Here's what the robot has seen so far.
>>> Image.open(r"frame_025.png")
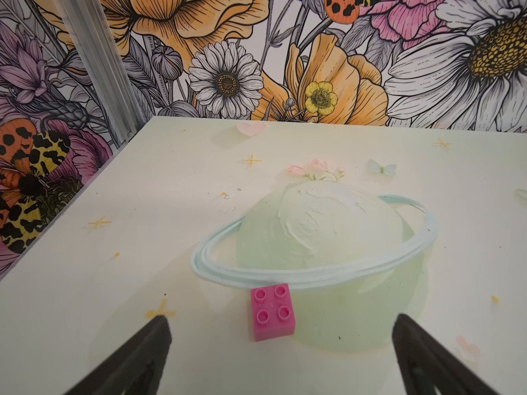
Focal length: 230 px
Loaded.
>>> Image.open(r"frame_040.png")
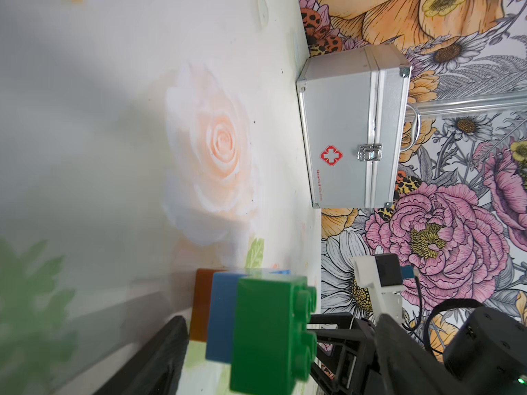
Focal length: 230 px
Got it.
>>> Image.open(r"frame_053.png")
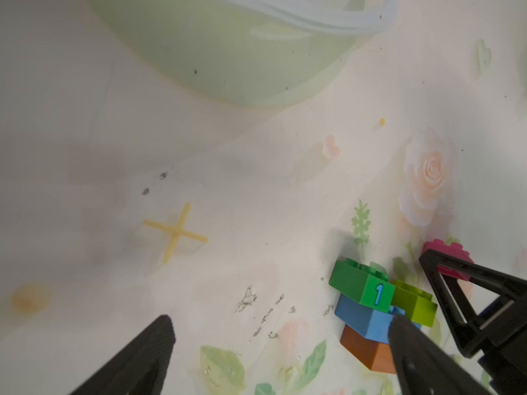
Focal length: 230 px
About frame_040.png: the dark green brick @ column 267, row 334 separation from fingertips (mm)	30
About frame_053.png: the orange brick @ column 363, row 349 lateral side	right
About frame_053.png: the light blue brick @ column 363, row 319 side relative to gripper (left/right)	right
